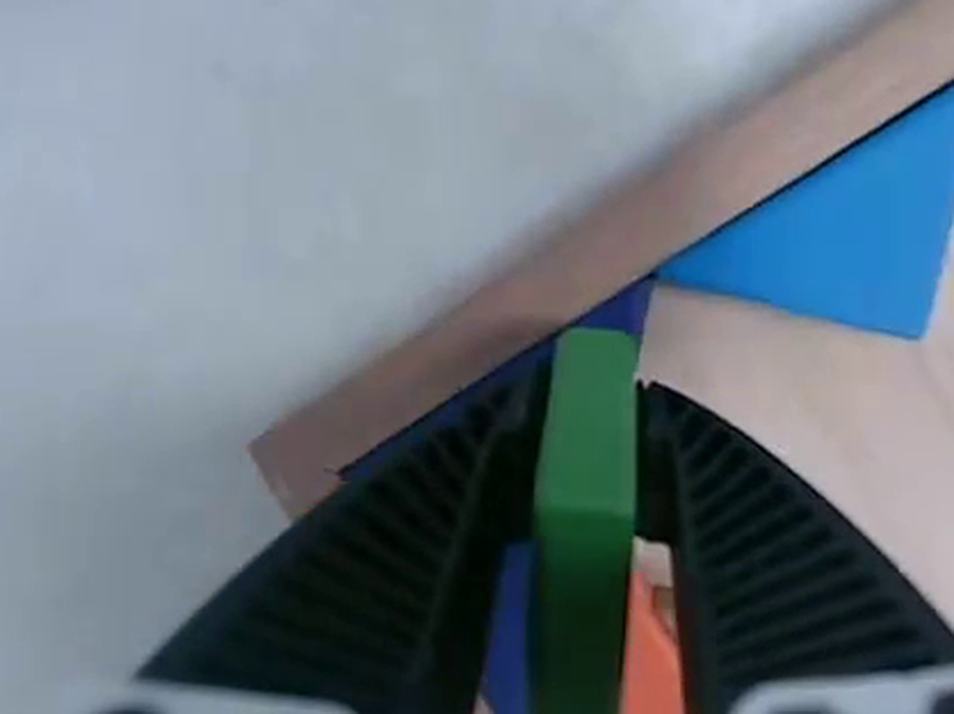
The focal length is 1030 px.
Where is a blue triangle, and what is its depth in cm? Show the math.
Location: (845, 233)
Edges: (817, 169), (920, 333)
Span in pixels = sqrt((920 - 817)^2 + (333 - 169)^2) = 194 px
Real span: about 2.6 cm
Depth = focal length * real span / span in pixels = 1030 * 2.6 / 194 = 13.8 cm
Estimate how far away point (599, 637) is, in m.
0.104
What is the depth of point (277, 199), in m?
0.153
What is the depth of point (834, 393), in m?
0.145
